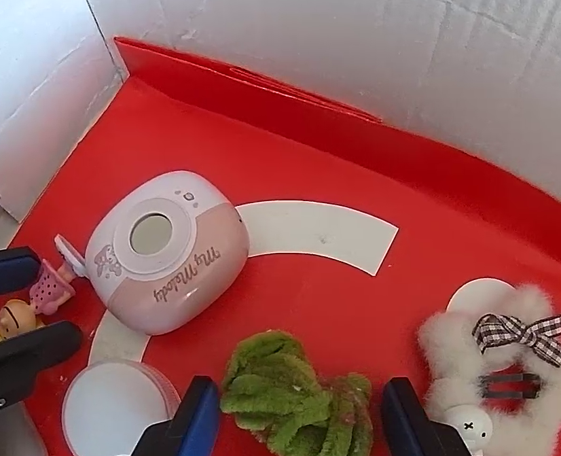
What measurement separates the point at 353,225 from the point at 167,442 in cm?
14.9

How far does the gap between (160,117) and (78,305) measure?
123 millimetres

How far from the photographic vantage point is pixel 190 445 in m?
0.09

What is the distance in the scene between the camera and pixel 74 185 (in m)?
0.24

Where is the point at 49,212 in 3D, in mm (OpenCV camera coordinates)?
(-142, -14, 233)

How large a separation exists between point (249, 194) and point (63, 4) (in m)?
0.16

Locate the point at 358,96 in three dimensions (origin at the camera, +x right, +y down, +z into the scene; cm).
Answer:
(3.7, -6.5, 19.7)

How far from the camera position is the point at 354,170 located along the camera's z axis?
8.75 inches

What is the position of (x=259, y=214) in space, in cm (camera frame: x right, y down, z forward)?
(-1.1, -0.7, 21.8)

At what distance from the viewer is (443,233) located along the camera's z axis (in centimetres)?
20.4

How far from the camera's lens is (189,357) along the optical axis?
0.621 ft

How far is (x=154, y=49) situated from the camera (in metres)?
0.23

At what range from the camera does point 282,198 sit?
220 mm

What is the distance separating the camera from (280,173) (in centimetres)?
22.6

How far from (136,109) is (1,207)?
4.27 inches

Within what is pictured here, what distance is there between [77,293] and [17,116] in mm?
115

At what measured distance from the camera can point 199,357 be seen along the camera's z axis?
189mm

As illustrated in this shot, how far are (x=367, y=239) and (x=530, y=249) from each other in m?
0.09
